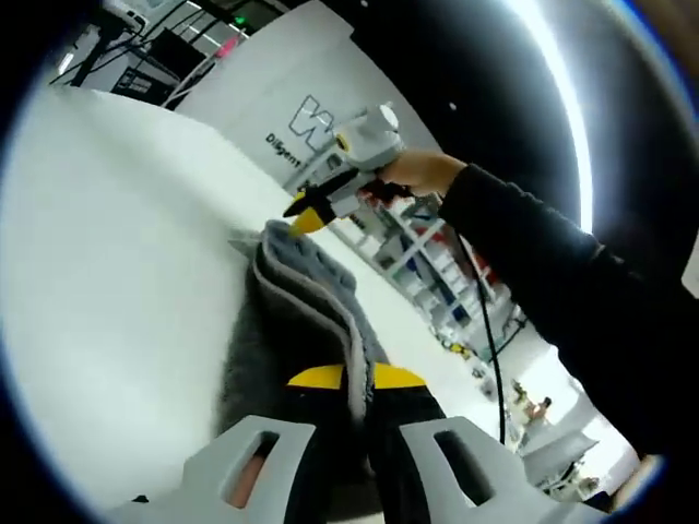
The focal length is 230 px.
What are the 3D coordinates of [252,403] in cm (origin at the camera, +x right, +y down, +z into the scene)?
(-5.2, 7.3, 9.6)

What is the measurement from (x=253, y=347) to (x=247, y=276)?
0.302 feet

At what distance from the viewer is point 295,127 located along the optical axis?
2240 millimetres

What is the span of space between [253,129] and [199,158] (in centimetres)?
227.8

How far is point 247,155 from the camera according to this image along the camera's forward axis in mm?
2188

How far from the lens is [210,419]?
0.237 feet

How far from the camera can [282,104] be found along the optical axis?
204.4 centimetres

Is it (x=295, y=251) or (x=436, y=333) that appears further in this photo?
(x=436, y=333)

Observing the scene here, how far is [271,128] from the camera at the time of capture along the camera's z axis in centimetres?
214.3

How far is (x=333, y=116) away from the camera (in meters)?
2.321

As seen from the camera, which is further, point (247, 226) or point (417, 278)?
point (417, 278)

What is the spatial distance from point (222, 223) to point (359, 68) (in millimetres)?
2945

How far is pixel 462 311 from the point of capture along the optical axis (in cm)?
431.4

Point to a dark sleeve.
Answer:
(546,273)

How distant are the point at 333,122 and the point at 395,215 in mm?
1322

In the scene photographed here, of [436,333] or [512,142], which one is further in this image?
[512,142]

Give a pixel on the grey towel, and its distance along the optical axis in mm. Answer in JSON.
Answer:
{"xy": [295, 317], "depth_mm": 150}

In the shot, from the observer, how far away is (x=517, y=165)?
2.205 meters

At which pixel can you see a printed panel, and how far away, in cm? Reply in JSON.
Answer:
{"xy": [300, 115], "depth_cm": 219.1}

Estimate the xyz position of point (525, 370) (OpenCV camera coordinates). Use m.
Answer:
(4.192, 2.643, 4.014)
